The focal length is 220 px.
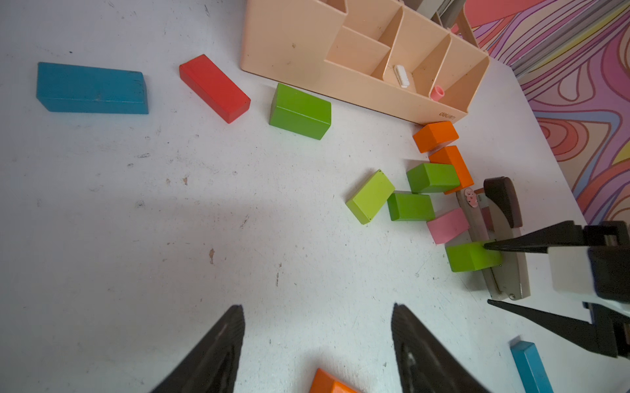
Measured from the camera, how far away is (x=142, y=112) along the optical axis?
0.602ft

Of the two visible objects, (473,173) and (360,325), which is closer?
(360,325)

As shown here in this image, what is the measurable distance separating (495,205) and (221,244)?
33.3cm

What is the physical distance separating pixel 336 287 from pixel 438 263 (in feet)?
0.475

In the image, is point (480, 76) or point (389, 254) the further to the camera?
point (480, 76)

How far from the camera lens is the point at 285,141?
0.236 m

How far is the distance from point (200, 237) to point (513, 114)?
2.304 feet

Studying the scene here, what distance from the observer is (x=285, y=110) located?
21.4cm

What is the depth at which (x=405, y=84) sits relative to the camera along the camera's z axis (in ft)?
0.984

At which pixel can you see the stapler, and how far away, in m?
(504, 272), 0.281 m

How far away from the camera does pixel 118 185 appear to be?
0.163 meters

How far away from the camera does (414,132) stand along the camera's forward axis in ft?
1.105

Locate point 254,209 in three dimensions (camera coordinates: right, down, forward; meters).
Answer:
(-0.055, 0.014, 0.198)

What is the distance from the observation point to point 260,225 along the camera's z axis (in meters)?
0.196

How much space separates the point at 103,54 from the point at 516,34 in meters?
0.870

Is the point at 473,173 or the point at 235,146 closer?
the point at 235,146

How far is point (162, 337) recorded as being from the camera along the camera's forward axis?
14.6 centimetres

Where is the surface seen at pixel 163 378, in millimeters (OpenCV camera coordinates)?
(-97, 110, 140)
